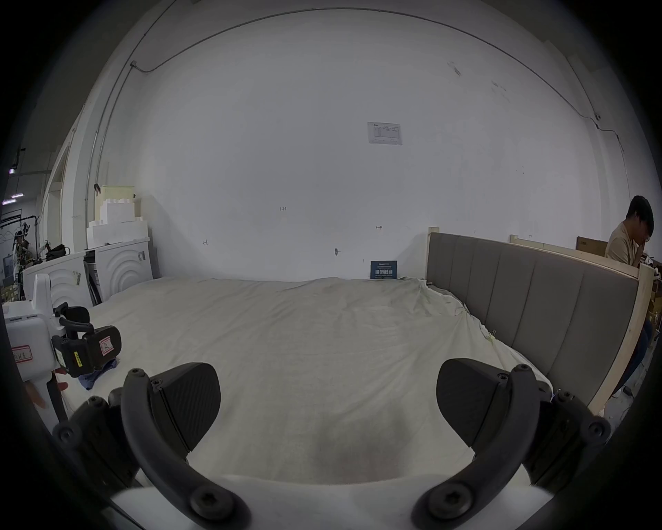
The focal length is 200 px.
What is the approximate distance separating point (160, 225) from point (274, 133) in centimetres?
122.0

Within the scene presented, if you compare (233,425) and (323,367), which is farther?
(323,367)

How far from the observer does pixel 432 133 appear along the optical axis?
1021mm

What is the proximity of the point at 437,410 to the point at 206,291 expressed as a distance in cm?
114.3

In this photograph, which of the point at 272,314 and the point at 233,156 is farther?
the point at 233,156

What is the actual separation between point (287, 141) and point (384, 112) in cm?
67.6

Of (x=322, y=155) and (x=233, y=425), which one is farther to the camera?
(x=322, y=155)

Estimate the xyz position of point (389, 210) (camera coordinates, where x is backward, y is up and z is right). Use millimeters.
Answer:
(-1157, 340, 364)

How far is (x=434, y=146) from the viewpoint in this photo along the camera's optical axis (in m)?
1.043

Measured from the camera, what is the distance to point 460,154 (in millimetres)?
1038

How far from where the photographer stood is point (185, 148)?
1.096m

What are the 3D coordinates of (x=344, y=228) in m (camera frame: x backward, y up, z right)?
(-1.193, 0.226, 0.080)

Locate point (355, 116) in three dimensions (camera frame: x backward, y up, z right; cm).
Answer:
(-103.1, 97.2, 16.1)

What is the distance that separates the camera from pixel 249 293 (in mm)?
944

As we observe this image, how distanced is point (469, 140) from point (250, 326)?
5.762 feet

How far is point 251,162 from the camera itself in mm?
1123

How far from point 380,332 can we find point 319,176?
964 mm

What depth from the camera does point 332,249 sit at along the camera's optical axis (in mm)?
1221

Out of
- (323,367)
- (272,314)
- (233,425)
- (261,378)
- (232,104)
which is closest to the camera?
(233,425)

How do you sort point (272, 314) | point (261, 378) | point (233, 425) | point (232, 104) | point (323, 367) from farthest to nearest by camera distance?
point (232, 104), point (272, 314), point (323, 367), point (261, 378), point (233, 425)

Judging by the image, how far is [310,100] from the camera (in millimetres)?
1013

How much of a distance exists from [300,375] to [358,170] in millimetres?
1123

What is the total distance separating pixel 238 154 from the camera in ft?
3.648
